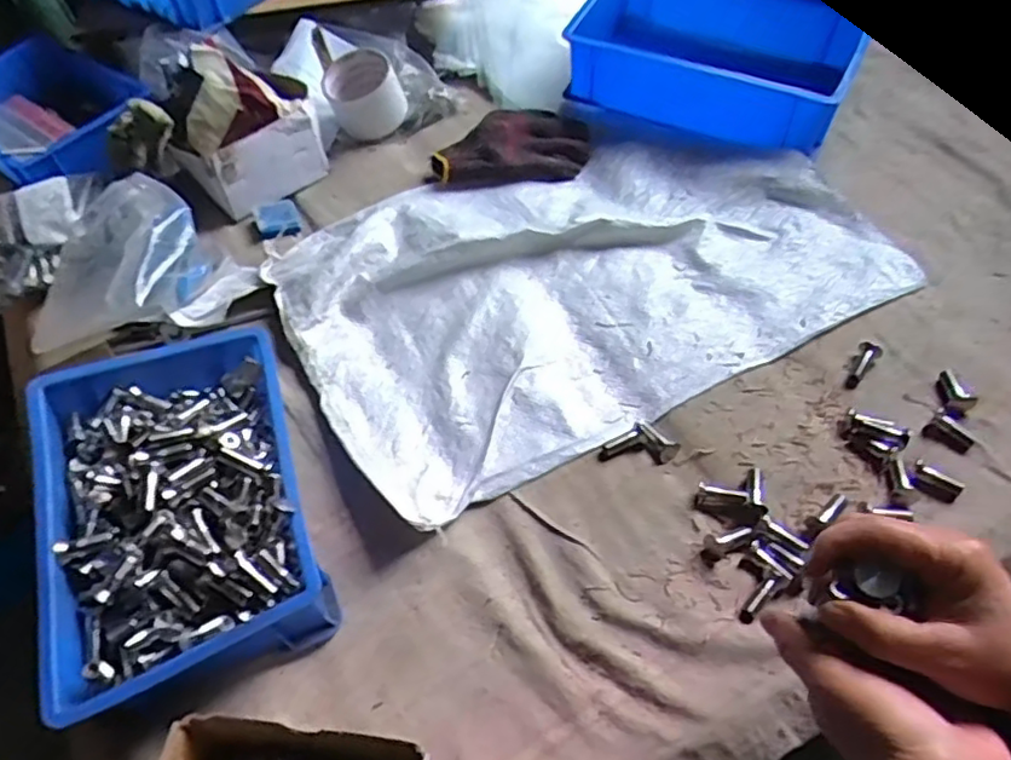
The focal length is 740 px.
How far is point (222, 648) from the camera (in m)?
0.481
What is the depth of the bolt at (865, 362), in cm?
59.6
